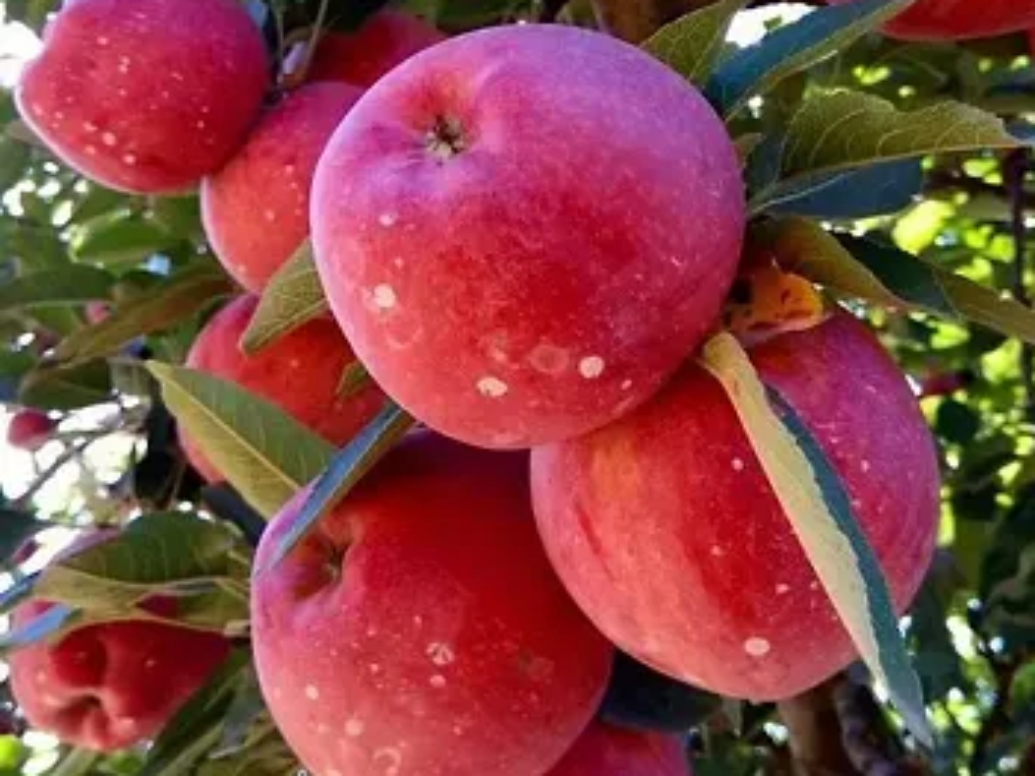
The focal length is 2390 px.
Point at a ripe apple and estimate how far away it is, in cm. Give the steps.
Position in the image: (526, 231)
Opposite edges: (343, 328), (720, 125)
Size in the image = √((720 − 343)² + (328 − 125)²) = 428 px
Actual size ≈ 7.9 cm
Distance from the camera = focal length × actual size / size in the image = 2390 × 7.9 / 428 = 44.1 cm
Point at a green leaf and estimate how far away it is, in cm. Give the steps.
Position in the image: (821, 523)
Opposite edges: (720, 334), (930, 742)
Size in the image = √((930 − 720)² + (742 − 334)²) = 459 px
Actual size ≈ 7.9 cm
Distance from the camera = focal length × actual size / size in the image = 2390 × 7.9 / 459 = 41.1 cm
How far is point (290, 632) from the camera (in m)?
0.538
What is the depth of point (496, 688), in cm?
52.6
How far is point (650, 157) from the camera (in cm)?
44.1
